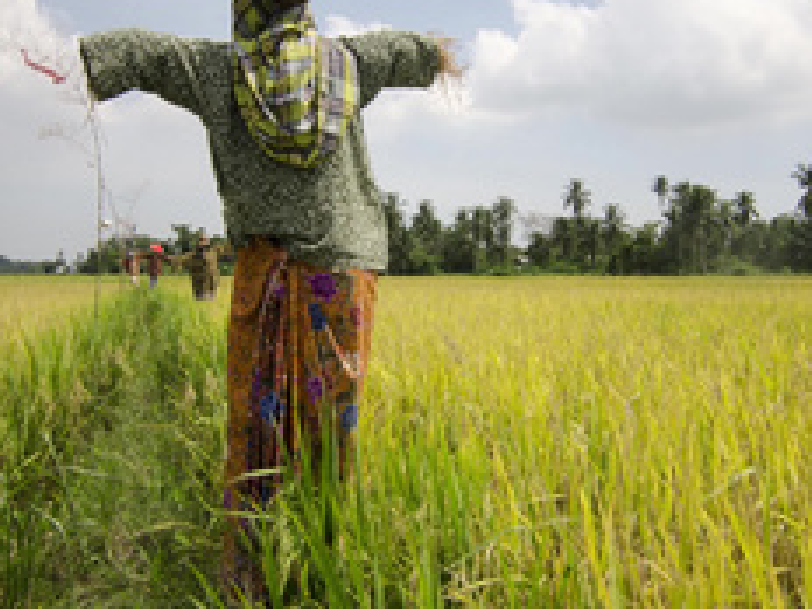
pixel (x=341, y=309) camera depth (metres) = 2.30
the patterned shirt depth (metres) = 2.29
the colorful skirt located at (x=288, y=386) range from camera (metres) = 2.31
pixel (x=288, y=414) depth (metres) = 2.32
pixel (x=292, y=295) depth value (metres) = 2.29
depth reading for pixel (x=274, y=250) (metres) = 2.32
